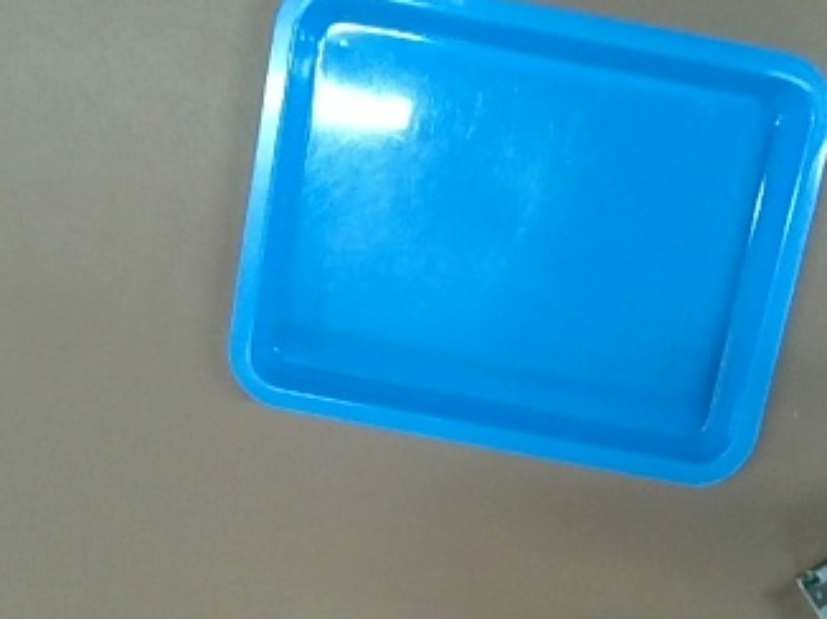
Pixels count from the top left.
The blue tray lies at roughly 61.8 cm from the camera.
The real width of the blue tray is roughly 33.0 cm.
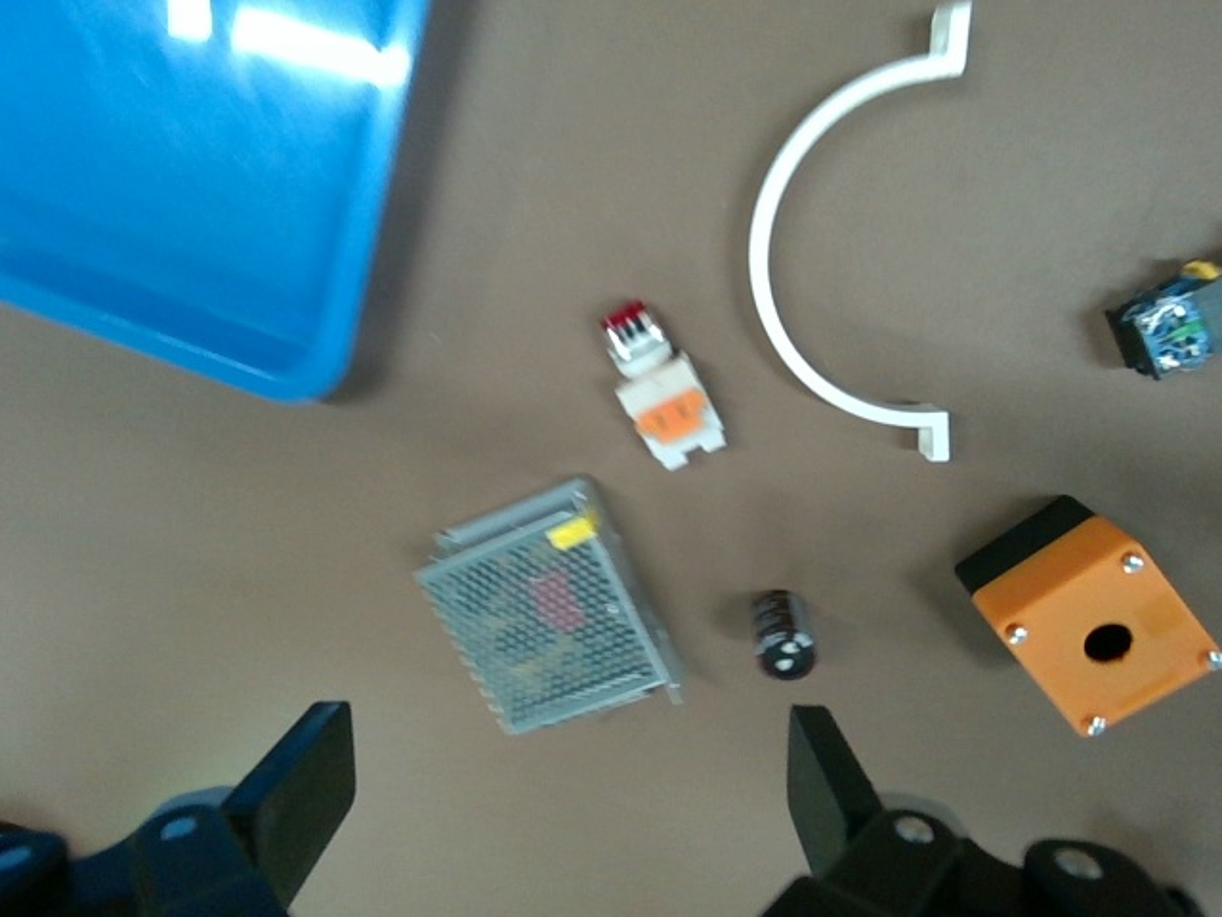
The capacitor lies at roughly 39.2 cm from the camera.
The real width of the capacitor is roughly 2.7 cm.
